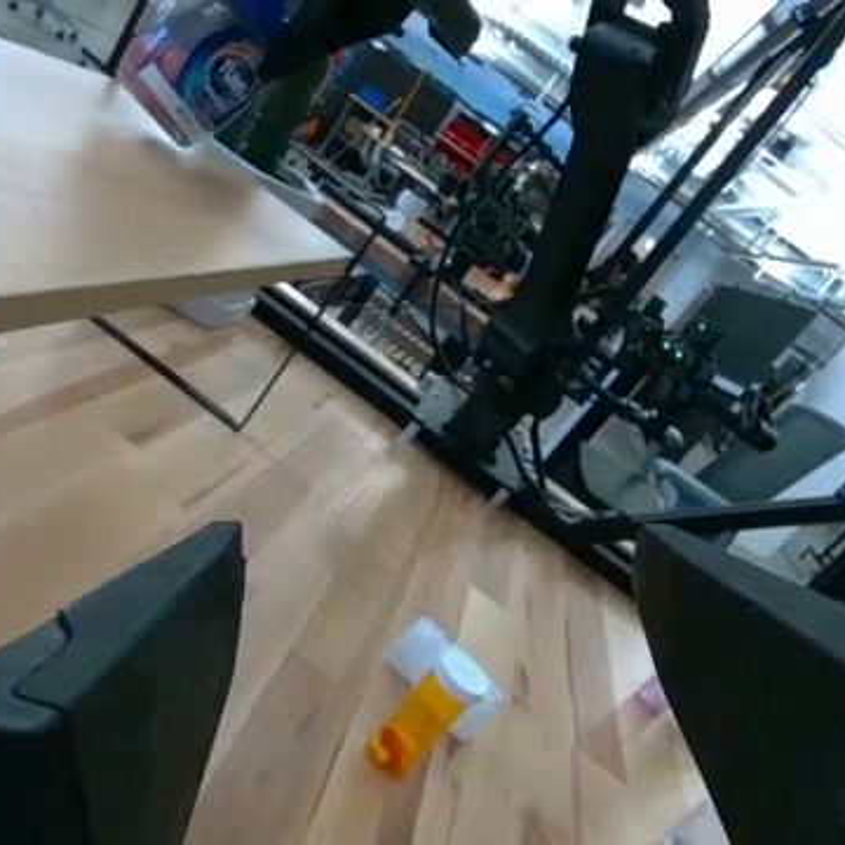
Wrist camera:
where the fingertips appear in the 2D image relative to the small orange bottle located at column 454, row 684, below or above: Above.
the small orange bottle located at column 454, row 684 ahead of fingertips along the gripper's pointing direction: 6.8 in.
